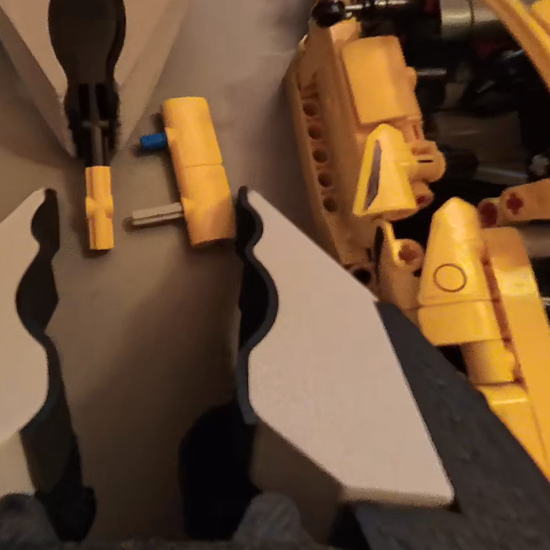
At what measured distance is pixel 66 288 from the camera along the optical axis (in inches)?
5.35

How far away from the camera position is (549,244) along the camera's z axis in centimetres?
12.1

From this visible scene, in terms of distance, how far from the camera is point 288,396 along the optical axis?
78mm

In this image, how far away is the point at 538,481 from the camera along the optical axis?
7.5 centimetres

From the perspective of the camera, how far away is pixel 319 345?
0.088m

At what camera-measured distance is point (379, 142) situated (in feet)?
0.402

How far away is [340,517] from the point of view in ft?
0.227

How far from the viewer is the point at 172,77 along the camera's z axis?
0.518 ft

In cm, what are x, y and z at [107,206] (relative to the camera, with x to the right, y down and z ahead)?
(-4.9, -2.0, 13.3)

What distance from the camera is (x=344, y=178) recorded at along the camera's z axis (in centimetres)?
14.1
